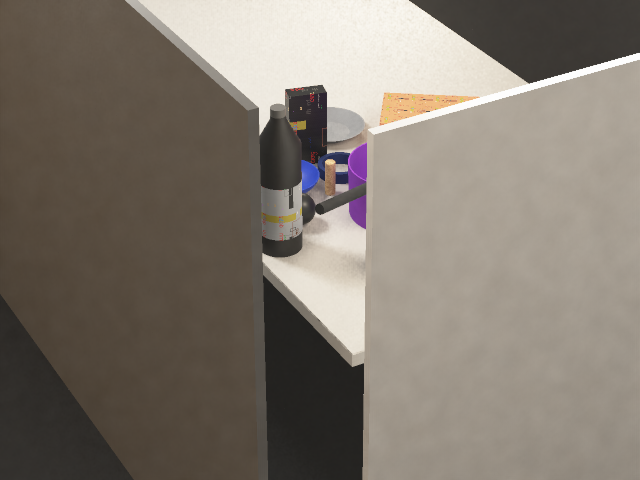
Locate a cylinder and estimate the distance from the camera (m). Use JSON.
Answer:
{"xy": [330, 177], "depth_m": 3.525}

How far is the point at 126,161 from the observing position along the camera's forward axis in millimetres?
3268

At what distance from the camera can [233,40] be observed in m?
4.17

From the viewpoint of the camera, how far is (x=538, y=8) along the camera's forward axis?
3.85m

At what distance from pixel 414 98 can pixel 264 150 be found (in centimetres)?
61.3

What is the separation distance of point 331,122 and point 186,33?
1.914 feet

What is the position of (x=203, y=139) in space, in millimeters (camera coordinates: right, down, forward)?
(-197, -170, 2888)

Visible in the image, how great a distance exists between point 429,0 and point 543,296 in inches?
52.28

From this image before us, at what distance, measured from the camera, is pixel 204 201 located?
2963mm

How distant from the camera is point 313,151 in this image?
3.64 meters

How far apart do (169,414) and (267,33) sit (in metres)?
1.15

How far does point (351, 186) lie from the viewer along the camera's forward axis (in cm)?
343.1

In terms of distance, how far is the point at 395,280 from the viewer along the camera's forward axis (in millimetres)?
2937

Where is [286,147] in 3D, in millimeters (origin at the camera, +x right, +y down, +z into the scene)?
(-63, -175, 3230)

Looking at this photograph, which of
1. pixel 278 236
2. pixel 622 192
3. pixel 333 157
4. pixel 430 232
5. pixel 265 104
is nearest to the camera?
pixel 430 232

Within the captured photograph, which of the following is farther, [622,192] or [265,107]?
[265,107]

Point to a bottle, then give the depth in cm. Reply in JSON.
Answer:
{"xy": [280, 186], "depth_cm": 326.5}

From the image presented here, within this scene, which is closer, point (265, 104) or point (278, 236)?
point (278, 236)

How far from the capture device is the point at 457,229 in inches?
116.26
